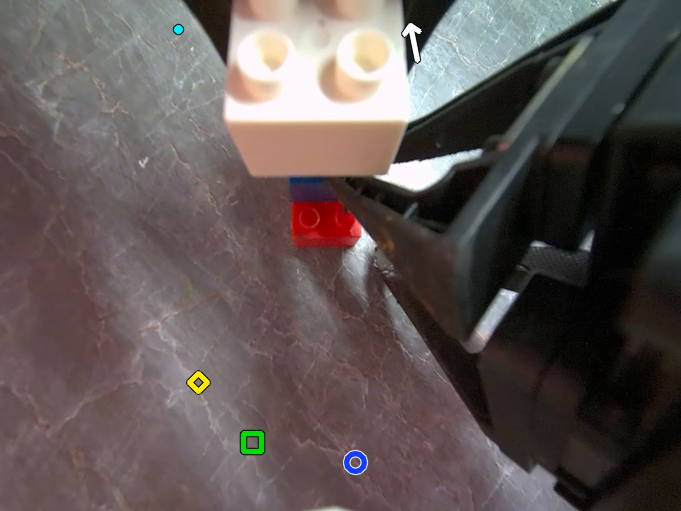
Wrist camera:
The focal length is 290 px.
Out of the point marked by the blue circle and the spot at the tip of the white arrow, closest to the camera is the spot at the tip of the white arrow.
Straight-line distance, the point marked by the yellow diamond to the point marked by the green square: 4 cm.
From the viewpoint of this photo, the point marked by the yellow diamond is 13 cm away.
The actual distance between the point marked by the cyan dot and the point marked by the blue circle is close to 23 cm.
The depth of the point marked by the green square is 13 cm.
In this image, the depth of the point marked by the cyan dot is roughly 16 cm.
